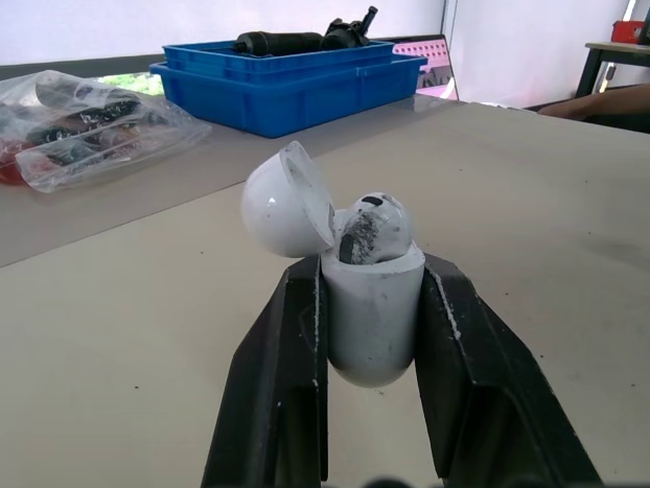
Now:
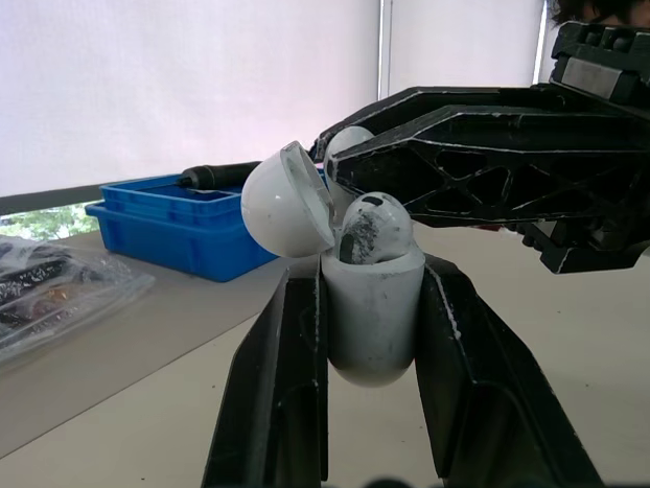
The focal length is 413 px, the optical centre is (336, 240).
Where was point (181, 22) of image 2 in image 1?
out of view
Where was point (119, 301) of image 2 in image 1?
[182, 142]
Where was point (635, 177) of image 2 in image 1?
moved
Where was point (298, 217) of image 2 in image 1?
moved
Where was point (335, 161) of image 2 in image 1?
moved
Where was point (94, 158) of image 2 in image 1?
[155, 25]
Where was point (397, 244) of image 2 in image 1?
moved
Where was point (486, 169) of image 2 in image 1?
moved
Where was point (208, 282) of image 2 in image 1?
[258, 137]
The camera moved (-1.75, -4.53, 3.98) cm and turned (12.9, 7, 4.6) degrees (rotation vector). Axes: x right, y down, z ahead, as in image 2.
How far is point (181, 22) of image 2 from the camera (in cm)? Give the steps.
Match in image 1: out of view, so can't triangulate
Estimated depth ~ 80.2 cm
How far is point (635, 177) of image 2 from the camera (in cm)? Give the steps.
Match in image 1: it moved, so can't triangulate
Estimated depth ~ 9.6 cm
